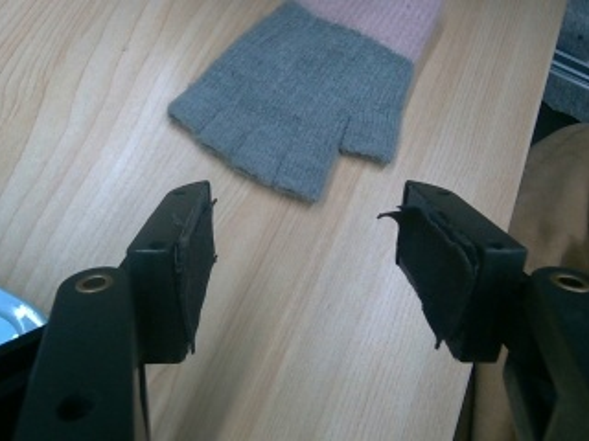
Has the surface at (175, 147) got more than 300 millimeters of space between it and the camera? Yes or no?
no
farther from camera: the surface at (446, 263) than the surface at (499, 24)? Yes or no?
no
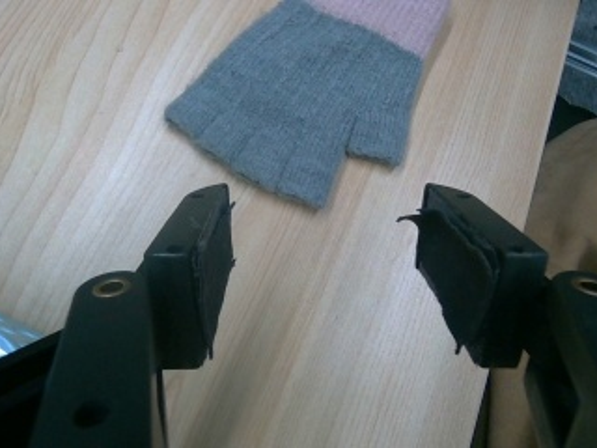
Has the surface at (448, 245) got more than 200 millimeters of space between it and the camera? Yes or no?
no
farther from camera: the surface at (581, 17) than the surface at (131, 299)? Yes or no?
yes
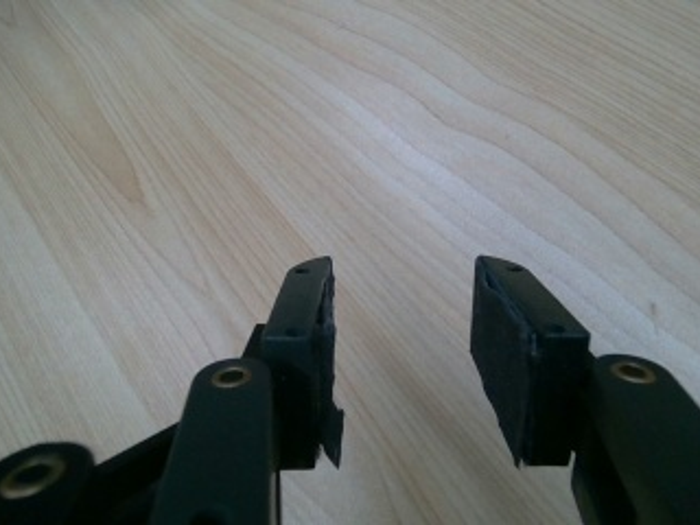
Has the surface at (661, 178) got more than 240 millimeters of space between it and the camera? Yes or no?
no
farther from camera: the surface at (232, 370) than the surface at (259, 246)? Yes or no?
no
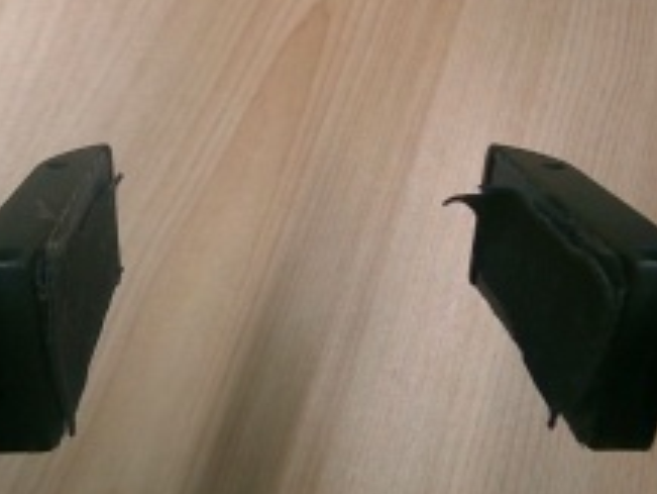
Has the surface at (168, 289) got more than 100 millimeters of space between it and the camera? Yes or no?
yes
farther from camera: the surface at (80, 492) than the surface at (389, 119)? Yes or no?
no
